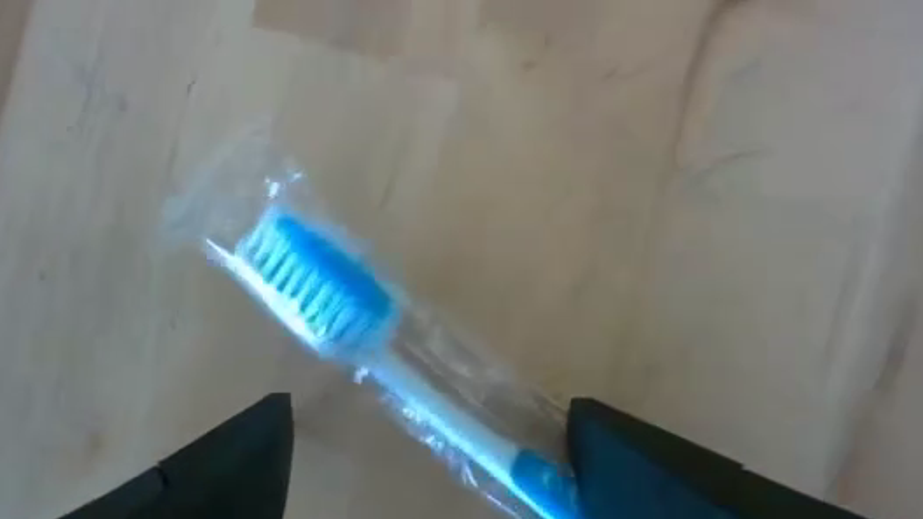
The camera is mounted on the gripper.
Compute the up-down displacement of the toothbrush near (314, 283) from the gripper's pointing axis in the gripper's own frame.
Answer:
26 millimeters up
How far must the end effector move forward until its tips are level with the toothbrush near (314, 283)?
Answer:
5 millimeters
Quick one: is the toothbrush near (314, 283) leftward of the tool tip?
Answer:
yes
